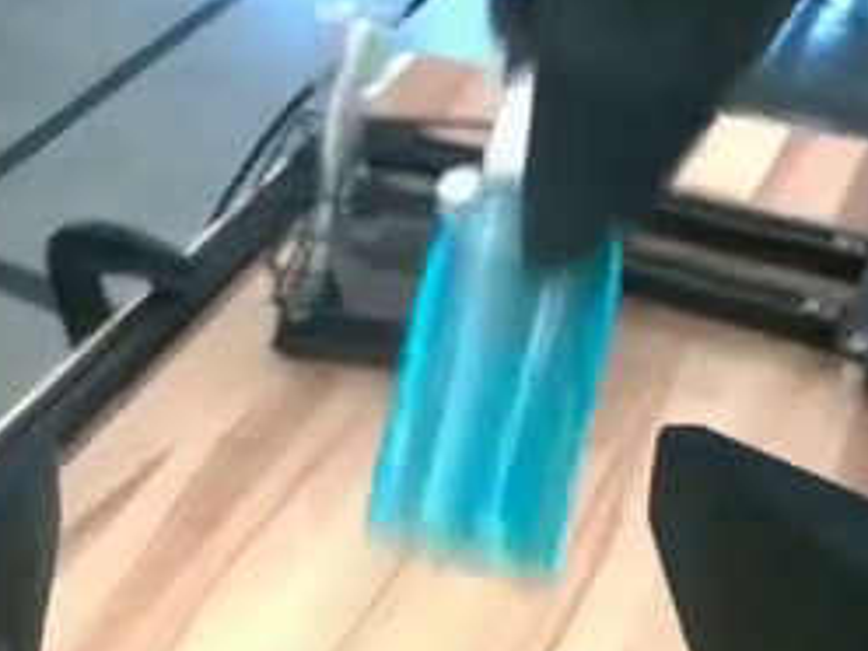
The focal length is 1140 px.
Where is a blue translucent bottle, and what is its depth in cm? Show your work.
Position in the image: (512, 327)
Edge pixels: (414, 308), (605, 349)
Size in the image = sqrt((605 - 414)^2 + (349 - 308)^2) = 195 px
Real size: about 3.5 cm
Depth = focal length * real size / size in the image = 1140 * 3.5 / 195 = 20.5 cm
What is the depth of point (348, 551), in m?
0.483
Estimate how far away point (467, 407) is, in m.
0.198
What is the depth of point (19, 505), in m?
0.091
